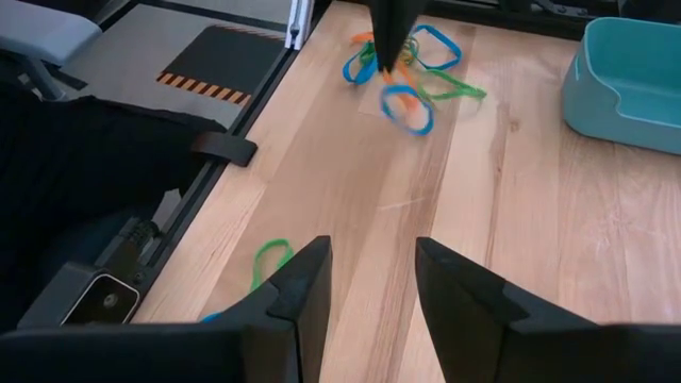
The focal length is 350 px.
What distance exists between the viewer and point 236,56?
169.0 cm

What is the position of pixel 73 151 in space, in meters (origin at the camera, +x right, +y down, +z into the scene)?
(-0.428, -0.067, 0.547)

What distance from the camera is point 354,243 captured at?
26.3 cm

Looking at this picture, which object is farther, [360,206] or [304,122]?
[304,122]

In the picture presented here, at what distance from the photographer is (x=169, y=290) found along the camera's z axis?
0.804ft

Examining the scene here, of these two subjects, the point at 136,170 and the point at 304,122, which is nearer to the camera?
the point at 304,122

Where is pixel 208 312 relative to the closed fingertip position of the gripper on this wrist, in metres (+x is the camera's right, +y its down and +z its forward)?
(-0.103, 0.063, 0.128)

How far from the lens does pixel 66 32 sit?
0.50 metres

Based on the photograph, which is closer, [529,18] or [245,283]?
[245,283]

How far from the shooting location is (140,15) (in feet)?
6.29

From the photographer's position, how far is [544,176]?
0.29m

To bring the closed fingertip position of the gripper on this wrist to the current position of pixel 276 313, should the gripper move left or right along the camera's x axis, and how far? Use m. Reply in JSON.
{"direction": "left", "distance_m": 0.022}

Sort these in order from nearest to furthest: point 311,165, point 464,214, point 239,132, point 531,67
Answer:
point 464,214 → point 311,165 → point 239,132 → point 531,67

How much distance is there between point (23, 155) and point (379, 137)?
21.52 inches

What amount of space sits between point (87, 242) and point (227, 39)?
4.951ft

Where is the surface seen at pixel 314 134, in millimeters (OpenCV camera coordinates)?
(-25, -55, 322)

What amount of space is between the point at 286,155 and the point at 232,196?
0.06 metres

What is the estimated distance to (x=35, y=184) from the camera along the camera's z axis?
51.7cm

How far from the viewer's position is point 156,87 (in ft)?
5.17

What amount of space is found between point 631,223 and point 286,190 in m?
0.28

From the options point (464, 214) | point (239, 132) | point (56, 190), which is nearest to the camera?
point (464, 214)

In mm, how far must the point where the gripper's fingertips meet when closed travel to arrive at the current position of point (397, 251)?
155

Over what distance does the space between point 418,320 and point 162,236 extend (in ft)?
0.66

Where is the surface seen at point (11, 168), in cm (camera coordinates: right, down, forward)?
(-47.8, -3.6, 49.6)

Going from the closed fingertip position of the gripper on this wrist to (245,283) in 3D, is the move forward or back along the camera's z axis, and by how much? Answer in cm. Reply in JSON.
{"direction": "forward", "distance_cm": 13.8}

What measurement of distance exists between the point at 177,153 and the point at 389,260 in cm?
45.0

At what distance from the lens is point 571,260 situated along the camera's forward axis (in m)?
0.25
